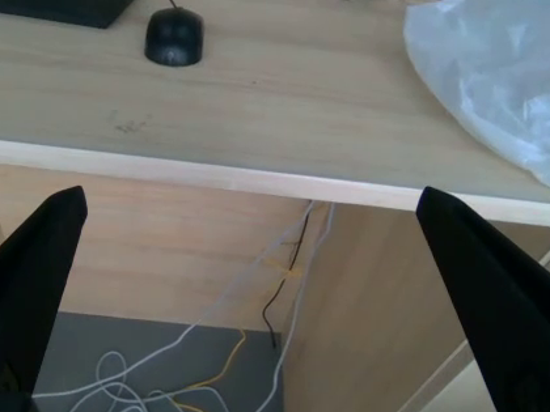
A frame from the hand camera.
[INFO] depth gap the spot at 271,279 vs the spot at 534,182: 81.0 centimetres
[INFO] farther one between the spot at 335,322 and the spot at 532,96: The spot at 335,322
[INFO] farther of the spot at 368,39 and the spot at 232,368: The spot at 232,368
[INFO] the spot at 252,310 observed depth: 120.2 centimetres
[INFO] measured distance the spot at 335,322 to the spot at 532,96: 62.6 centimetres
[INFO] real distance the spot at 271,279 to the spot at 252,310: 14.6 centimetres
